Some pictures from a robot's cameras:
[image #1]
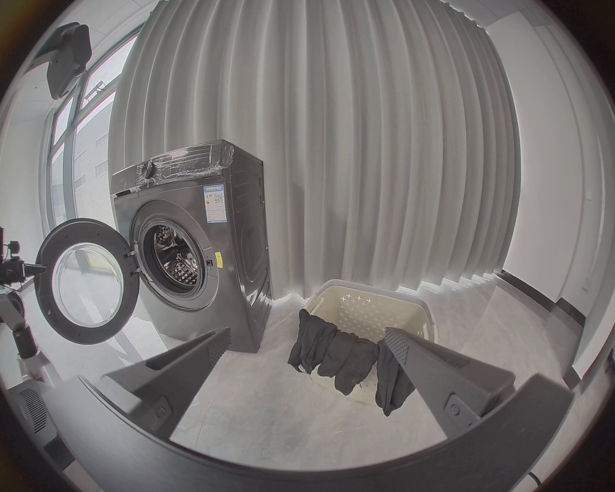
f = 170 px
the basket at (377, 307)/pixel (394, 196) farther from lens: pixel (394, 196)
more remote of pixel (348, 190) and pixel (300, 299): pixel (300, 299)
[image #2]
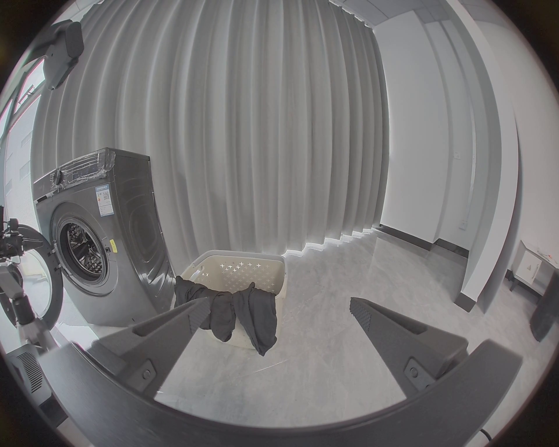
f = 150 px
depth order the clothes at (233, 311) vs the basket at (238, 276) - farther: the basket
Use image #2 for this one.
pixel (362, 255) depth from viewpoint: 127 centimeters
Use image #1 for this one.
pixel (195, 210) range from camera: 44 centimeters
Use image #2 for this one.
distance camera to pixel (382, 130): 138 centimeters
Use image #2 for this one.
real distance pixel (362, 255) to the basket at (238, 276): 111 centimeters
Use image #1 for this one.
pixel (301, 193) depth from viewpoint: 84 centimeters
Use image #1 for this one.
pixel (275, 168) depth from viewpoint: 81 centimeters
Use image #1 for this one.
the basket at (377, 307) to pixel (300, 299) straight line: 59 centimeters
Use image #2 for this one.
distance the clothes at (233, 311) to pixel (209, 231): 73 centimeters
